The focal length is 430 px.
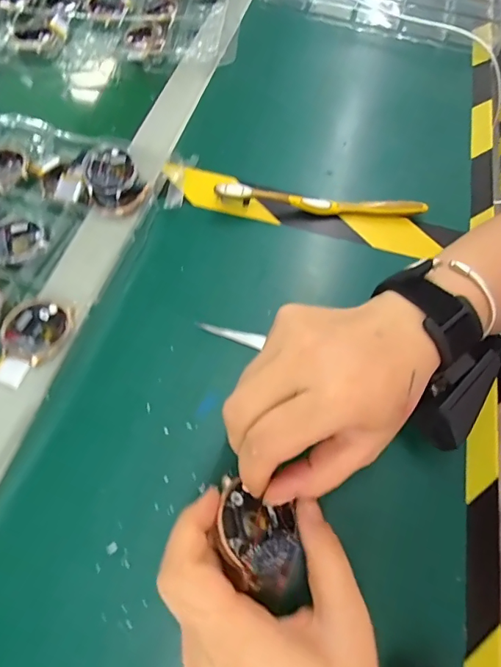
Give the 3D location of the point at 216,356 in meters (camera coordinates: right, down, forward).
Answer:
(-0.024, 0.014, 0.316)

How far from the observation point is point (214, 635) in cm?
19.0

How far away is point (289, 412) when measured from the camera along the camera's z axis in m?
0.201

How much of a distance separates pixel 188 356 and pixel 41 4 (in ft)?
1.596

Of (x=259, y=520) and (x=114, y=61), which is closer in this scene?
(x=259, y=520)

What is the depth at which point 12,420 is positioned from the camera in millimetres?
294

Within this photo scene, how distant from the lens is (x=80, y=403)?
29.9cm

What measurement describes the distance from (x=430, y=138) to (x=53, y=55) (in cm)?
42.1

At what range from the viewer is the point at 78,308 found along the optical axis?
319mm

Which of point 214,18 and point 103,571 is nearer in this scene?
point 103,571

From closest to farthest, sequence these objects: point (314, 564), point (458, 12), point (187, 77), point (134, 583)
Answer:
point (314, 564) < point (134, 583) < point (187, 77) < point (458, 12)

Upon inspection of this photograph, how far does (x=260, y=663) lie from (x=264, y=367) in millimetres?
113

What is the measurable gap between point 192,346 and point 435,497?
0.187 m

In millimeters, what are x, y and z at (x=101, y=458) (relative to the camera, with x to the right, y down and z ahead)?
(-92, 75, 289)

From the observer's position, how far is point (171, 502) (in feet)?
0.926

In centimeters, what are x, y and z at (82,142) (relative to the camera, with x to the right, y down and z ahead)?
(-15.5, -17.9, 38.4)

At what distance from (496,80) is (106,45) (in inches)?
19.04

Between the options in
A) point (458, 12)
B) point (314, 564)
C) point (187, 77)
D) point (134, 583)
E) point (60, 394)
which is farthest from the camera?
point (458, 12)

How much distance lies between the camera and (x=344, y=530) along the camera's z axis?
0.945 feet

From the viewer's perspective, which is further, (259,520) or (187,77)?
(187,77)

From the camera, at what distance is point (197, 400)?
30.6cm

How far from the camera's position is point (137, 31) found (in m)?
0.448
